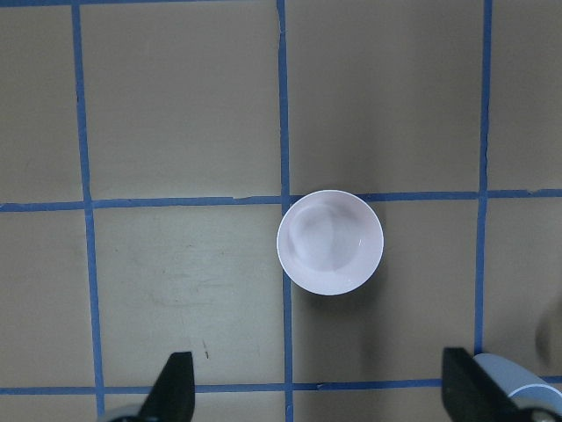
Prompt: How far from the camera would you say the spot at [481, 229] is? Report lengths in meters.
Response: 0.500 m.

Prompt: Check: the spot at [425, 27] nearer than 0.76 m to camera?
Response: Yep.

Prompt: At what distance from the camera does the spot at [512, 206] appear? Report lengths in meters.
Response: 0.498 m.

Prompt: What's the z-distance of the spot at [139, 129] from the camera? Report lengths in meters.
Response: 0.487 m.

